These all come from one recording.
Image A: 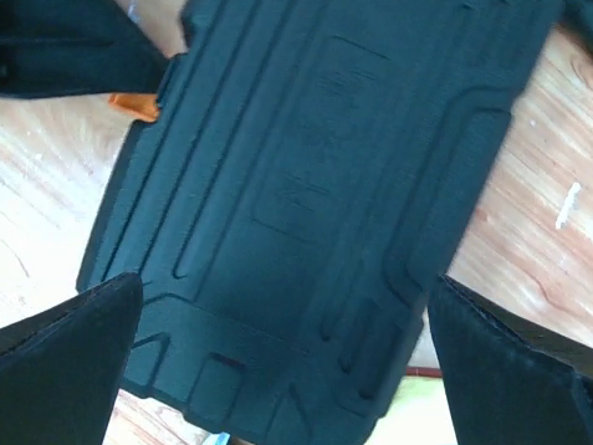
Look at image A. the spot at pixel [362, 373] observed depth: 7.4 inches
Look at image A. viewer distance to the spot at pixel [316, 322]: 7.4 inches
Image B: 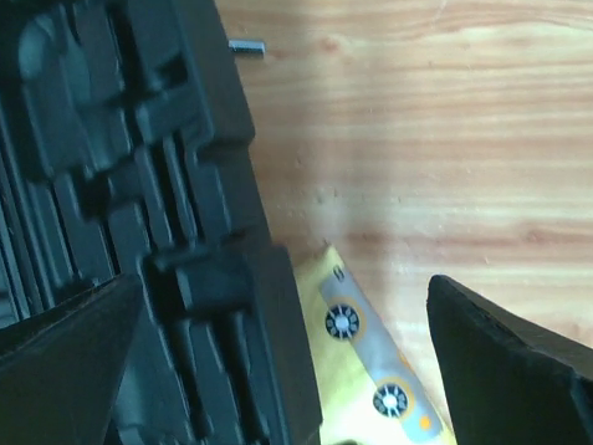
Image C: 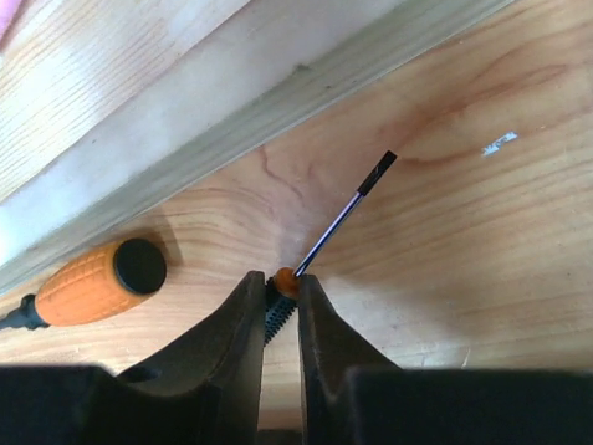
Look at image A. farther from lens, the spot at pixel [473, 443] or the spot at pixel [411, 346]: the spot at pixel [411, 346]
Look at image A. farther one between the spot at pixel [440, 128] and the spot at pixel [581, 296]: the spot at pixel [581, 296]
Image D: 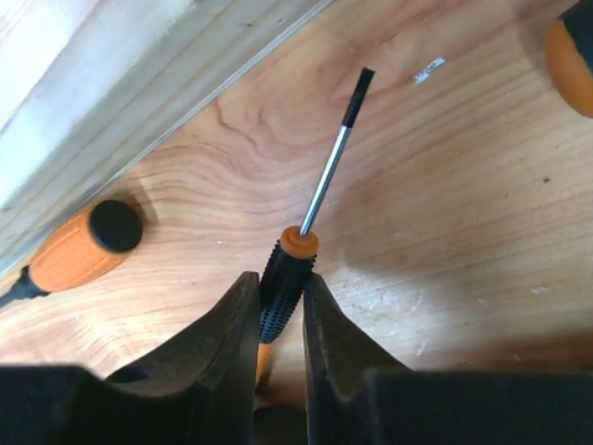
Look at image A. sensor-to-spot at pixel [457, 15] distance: 7.4 inches
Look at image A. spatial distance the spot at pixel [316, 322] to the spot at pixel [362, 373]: 1.1 inches
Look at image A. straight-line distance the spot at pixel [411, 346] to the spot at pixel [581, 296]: 5.0 inches
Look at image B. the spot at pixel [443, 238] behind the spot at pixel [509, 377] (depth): 7.2 inches
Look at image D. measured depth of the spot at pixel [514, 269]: 5.1 inches
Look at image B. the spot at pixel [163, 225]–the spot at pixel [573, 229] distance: 8.9 inches
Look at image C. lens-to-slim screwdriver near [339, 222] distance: 5.8 inches
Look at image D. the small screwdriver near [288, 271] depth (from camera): 5.4 inches
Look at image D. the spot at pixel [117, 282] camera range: 8.6 inches
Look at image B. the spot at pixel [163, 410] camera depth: 8.8 inches
